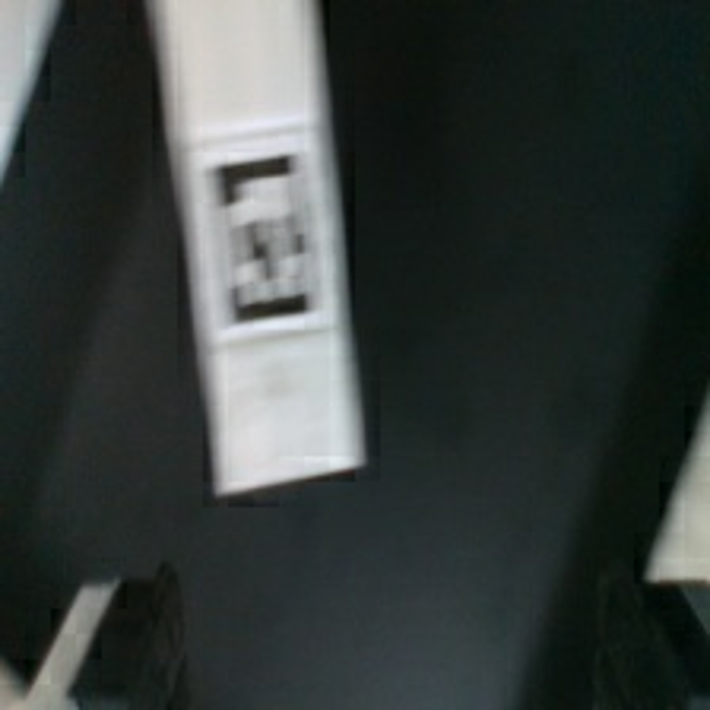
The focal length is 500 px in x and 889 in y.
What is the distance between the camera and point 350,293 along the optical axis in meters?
0.141

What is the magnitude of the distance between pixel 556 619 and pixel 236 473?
0.101m

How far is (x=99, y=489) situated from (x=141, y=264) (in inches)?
1.45

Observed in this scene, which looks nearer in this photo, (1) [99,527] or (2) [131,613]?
(2) [131,613]

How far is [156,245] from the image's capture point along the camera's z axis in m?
0.136

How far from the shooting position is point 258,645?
14.5 cm

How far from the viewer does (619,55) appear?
0.145 meters

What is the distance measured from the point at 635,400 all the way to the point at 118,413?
0.490ft

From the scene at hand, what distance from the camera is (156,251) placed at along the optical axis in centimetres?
13.6

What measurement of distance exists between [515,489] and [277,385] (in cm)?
7.7

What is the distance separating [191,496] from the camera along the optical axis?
14.1 centimetres

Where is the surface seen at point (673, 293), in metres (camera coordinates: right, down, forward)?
(0.094, -0.009, 0.150)

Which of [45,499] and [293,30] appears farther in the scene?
[45,499]

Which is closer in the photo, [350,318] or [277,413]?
[277,413]

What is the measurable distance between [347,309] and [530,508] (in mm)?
65

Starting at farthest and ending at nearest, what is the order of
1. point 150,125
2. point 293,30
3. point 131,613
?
point 150,125 > point 293,30 > point 131,613

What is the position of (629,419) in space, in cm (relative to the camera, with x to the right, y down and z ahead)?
(8.1, 1.2, 15.1)

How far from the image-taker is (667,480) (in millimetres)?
153

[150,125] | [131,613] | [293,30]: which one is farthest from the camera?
[150,125]

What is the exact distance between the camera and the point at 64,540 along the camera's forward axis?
138 millimetres

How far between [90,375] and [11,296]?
0.076 feet

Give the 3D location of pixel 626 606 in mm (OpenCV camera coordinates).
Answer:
(41, 22, 77)

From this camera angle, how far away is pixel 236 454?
0.112 m
